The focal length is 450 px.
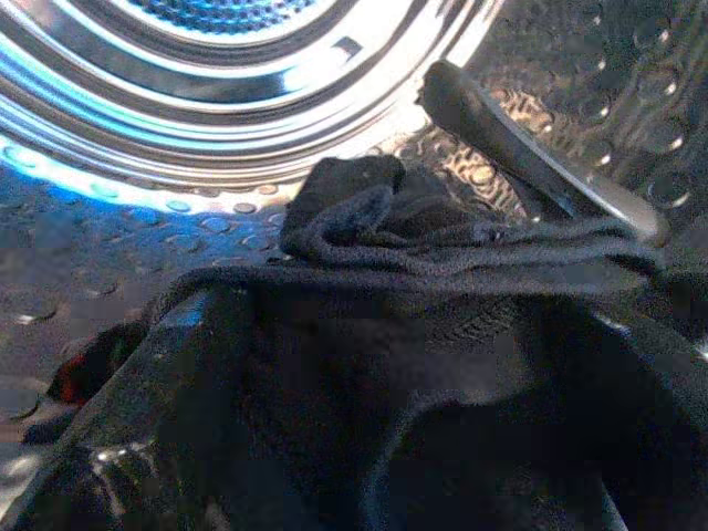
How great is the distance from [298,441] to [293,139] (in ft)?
1.46

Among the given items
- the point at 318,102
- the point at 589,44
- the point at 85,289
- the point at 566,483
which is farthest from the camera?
the point at 318,102

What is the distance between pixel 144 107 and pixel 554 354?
17.69 inches

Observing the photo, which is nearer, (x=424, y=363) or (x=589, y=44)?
(x=424, y=363)

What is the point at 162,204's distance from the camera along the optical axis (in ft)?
1.32

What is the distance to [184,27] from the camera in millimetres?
426

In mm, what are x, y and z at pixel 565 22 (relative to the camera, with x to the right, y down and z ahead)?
(185, -215, 396)

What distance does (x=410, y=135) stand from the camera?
499mm

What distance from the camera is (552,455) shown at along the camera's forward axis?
0.272 ft

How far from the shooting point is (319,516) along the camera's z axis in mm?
79

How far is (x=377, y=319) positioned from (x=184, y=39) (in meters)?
0.44

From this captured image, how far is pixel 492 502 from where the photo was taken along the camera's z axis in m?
0.08

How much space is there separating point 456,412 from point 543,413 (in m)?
0.02

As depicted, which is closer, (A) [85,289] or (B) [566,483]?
(B) [566,483]

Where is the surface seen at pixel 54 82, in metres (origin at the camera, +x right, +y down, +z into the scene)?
(-0.261, -0.157, 0.383)

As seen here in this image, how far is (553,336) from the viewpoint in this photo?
0.298 feet

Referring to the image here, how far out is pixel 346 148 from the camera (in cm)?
50.6
